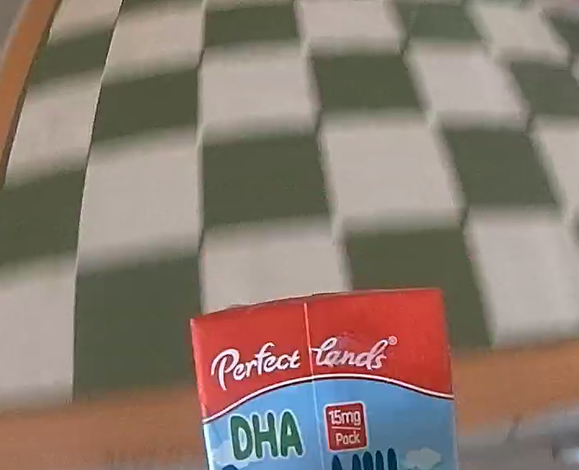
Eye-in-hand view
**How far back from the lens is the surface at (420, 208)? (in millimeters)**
297

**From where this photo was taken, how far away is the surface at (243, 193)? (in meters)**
0.305

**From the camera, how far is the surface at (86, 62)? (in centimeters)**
37.9

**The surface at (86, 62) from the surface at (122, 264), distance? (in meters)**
0.204

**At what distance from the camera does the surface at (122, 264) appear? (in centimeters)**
28.4

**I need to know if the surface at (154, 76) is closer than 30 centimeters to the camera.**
no

